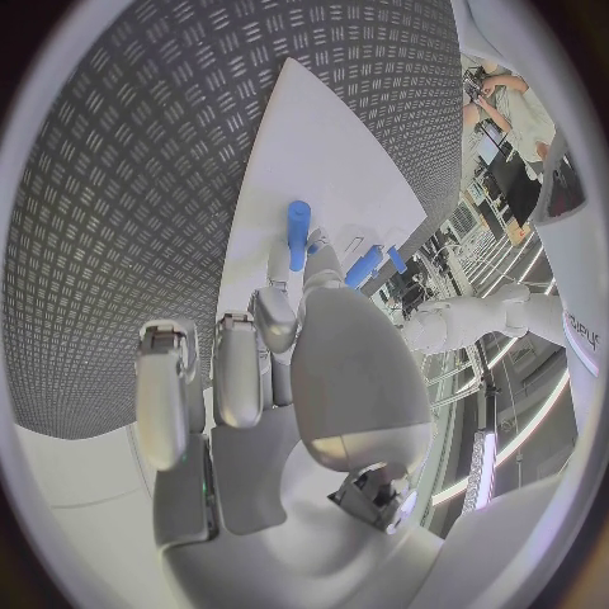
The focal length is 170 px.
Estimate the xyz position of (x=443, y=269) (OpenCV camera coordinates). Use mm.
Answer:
(685, -130, 629)

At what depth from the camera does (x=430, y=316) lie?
1.188 feet

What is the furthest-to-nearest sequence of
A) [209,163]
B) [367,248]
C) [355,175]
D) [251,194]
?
[367,248] > [355,175] > [251,194] > [209,163]

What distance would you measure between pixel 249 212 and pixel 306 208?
36 millimetres

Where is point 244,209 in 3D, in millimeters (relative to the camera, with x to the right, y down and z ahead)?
(-30, -42, 88)

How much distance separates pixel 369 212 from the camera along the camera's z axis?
0.518 feet

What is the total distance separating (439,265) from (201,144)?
0.927 meters

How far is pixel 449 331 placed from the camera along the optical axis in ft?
1.083

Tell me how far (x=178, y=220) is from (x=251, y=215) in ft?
0.135

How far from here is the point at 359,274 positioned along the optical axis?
0.671ft

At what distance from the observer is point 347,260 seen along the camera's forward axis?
0.192 m

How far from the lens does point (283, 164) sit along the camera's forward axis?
0.079m

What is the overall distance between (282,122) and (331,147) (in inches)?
1.40

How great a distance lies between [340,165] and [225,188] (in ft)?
0.240

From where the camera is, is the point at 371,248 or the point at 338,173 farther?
the point at 371,248

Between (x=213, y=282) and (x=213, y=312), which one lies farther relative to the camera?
(x=213, y=312)

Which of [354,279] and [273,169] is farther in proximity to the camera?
[354,279]

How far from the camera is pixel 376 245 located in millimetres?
185

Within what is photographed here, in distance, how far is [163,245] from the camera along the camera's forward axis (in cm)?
7.5

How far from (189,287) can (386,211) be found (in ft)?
0.686

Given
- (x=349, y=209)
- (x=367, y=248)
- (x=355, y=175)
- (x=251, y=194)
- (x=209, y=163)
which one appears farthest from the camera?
(x=367, y=248)

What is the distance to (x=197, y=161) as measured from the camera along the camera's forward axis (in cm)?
5.7

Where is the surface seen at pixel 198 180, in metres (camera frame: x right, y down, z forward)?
(-0.046, -0.046, 0.063)
